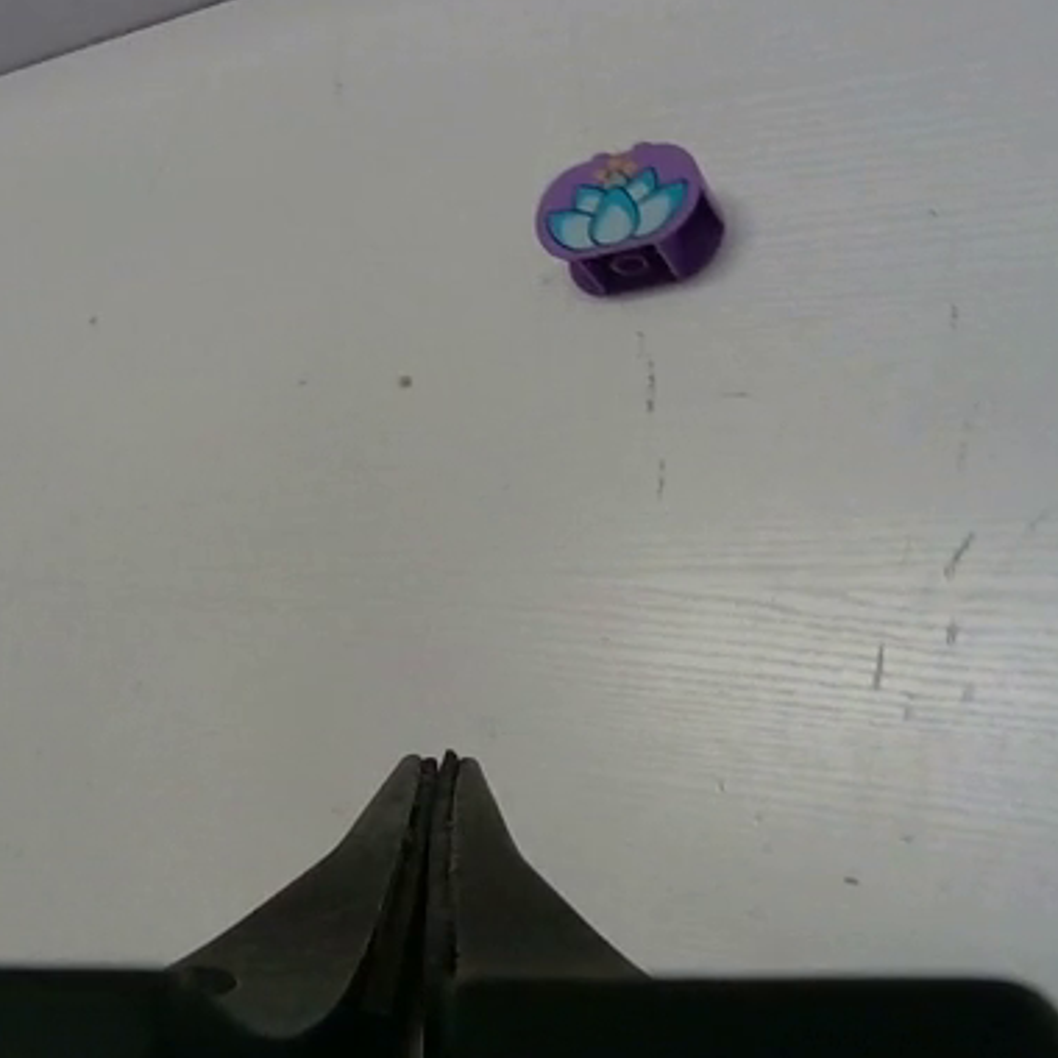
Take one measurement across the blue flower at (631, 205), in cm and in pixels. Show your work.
True span ≈ 5.1 cm
Edge pixels: (550, 227), (685, 192)
Span in pixels = √((685 - 550)² + (227 - 192)²) = 139 px
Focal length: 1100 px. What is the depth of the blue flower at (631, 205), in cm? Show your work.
Depth = focal length × true span / span in pixels = 1100 × 5.1 / 139 = 40.4 cm
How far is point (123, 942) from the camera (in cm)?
48.8
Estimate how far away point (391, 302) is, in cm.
47.4
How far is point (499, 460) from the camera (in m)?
0.434
